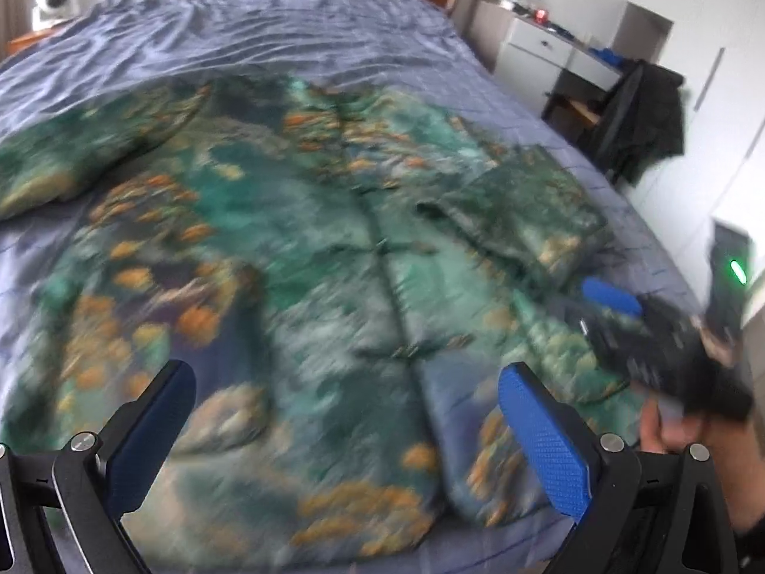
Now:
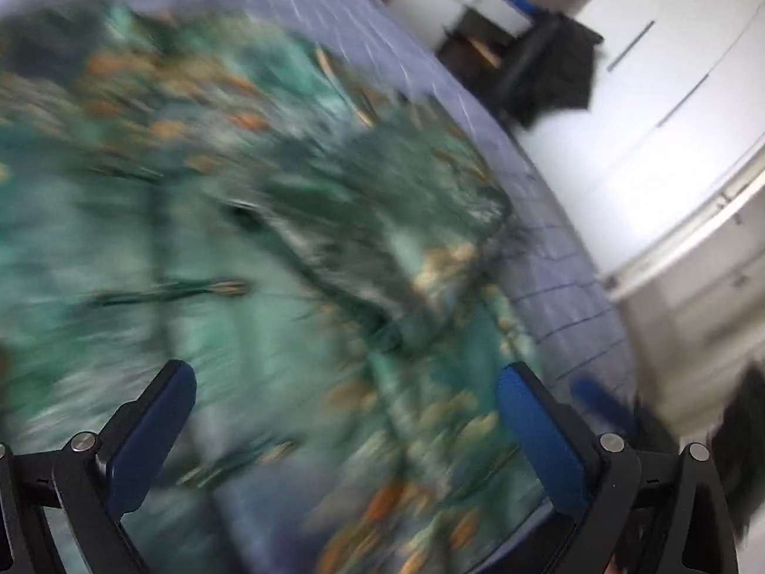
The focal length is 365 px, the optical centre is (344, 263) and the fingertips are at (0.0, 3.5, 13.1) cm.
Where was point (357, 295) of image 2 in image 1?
[504, 253]
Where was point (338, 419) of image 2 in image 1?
[496, 330]
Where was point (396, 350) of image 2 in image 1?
[531, 290]
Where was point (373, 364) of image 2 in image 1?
[516, 302]
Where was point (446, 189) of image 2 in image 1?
[556, 205]
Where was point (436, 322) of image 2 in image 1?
[556, 283]
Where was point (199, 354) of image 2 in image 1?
[404, 281]
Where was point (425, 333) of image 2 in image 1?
[549, 285]
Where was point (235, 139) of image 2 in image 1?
[405, 171]
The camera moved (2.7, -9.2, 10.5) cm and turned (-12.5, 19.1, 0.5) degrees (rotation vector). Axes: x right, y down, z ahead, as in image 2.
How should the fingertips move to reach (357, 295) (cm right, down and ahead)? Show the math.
In image 1: (504, 253)
Lens distortion: small
Corrected for the turn = (504, 253) rotated by (12.5, -19.1, -0.5) degrees = (375, 174)
Parallax in y = 174 − 295 = -121 px
Pixels from centre = 174 − 263 = -89 px
Depth = (focal length × move down − pixels from centre × move ahead) ÷ parallax = (365 × (-9.2) − (-89) × 10.5) ÷ (-121) = (-3358 − (-934.5)) ÷ (-121) = -2423.5 ÷ (-121) = 20.0 cm
Right of the camera = (x − centre x) × depth ÷ focal length = (357 − 344) × 20.0 ÷ 365 = 0.7 cm
Down from the camera = (y − centre y) × depth ÷ focal length = (295 − 263) × 20.0 ÷ 365 = 1.8 cm
From the fingertips = (right, down, depth) − fingertips = (0.7, 1.8, 20.0) − (0.0, 3.5, 13.1) = (0.7, -1.7, 6.9) cm
Would closing now pinch that exact spot? no
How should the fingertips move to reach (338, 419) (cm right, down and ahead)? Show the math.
In image 1: (496, 330)
Lens distortion: small
Corrected for the turn = (496, 330) rotated by (12.5, -19.1, -0.5) degrees = (365, 246)
Parallax in y = 246 − 419 = -173 px
Pixels from centre = 246 − 263 = -17 px
Depth = (focal length × move down − pixels from centre × move ahead) ÷ parallax = (365 × (-9.2) − (-17) × 10.5) ÷ (-173) = (-3358 − (-178.5)) ÷ (-173) = -3179.5 ÷ (-173) = 18.4 cm
Right of the camera ≈ -0.3 cm
Down from the camera ≈ 8.4 cm
From the fingertips = (right, down, depth) − fingertips = (-0.3, 8.4, 18.4) − (0.0, 3.5, 13.1) = (-0.3, 4.9, 5.3) cm
Would closing now pinch that exact spot? no
